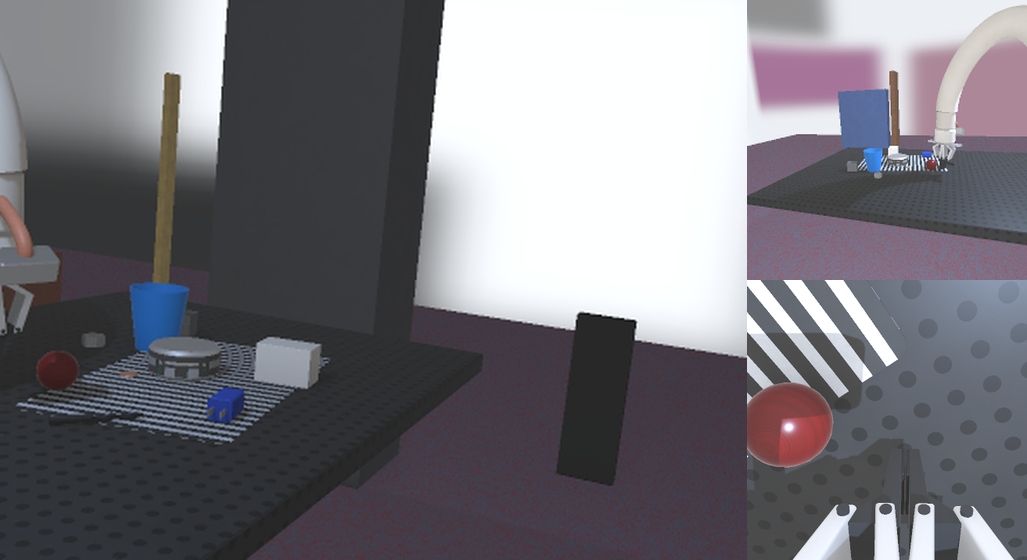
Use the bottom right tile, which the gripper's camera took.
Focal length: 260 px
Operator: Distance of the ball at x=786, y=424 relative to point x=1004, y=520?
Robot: 158 millimetres
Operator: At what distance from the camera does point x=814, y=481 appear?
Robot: 184 millimetres
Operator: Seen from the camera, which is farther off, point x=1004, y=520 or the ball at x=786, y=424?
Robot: point x=1004, y=520
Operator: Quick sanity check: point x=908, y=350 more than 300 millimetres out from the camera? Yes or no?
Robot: no
